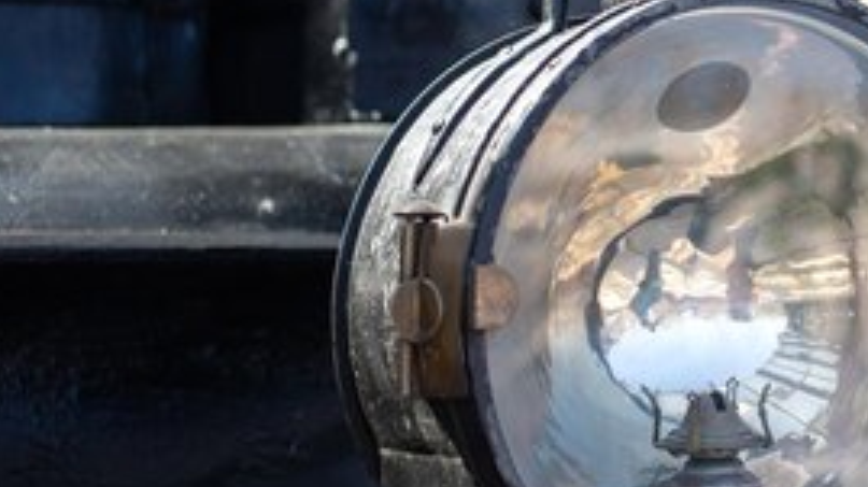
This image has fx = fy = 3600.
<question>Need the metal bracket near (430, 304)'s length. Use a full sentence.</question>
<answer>The estimated length of the metal bracket near (430, 304) is 0.07 m.</answer>
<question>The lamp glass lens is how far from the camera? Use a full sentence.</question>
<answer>From the lens, the lamp glass lens is about 1.46 m away.</answer>
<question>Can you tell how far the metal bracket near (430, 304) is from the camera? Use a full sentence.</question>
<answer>The metal bracket near (430, 304) has a depth from the camera of 1.35 m.</answer>
